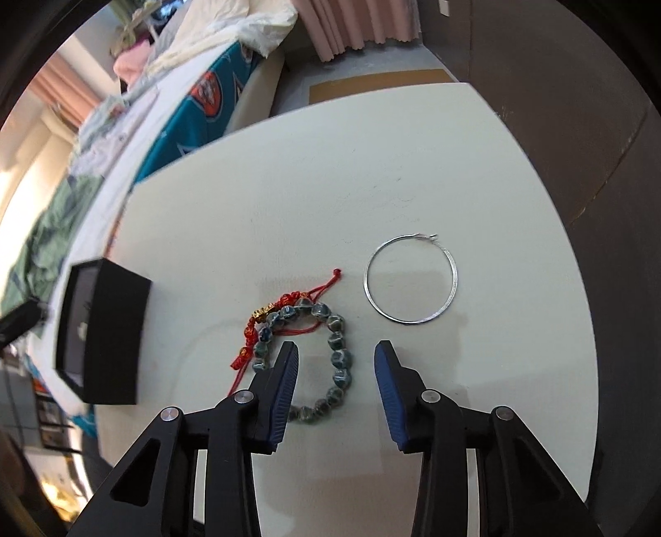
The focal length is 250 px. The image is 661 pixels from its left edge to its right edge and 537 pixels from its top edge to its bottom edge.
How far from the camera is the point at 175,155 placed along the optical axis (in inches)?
14.27

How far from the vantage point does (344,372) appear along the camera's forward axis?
0.124 metres

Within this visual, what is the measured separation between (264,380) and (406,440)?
55 mm

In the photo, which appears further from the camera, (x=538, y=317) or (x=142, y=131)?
(x=142, y=131)

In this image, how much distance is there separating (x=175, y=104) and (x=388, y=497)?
68.4 centimetres

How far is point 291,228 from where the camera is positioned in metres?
0.164

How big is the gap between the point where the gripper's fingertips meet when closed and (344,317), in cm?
2.1

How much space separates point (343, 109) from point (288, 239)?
141mm

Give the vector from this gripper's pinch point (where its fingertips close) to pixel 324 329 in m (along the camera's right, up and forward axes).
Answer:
(-0.006, 0.012, 0.009)

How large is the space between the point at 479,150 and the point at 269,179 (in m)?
0.163

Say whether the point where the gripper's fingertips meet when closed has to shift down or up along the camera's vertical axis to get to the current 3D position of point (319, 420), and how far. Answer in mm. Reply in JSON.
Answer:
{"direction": "down", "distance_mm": 36}

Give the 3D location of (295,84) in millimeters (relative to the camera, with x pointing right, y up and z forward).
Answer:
(-205, 1069, 1036)

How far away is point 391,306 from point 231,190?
0.533 feet

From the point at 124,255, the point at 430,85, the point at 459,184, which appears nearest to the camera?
the point at 459,184

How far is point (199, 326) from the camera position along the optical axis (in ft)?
0.527

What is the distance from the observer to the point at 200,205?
7.93 inches

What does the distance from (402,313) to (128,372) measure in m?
0.221

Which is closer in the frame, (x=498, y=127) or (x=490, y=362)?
(x=490, y=362)

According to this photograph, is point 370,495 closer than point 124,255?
Yes

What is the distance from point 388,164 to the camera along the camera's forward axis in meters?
0.160

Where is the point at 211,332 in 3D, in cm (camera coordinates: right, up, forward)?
(-8.3, -3.3, 15.6)

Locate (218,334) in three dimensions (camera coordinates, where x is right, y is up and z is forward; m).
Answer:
(-0.076, -0.033, 0.155)

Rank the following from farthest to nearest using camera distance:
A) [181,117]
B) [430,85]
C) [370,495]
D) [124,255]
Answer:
1. [181,117]
2. [124,255]
3. [430,85]
4. [370,495]

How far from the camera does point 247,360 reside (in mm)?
142

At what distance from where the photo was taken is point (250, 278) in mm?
161

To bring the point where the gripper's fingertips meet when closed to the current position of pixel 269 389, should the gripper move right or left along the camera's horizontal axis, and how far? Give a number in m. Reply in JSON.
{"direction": "left", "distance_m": 0.024}

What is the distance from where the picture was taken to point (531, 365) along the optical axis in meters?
0.099
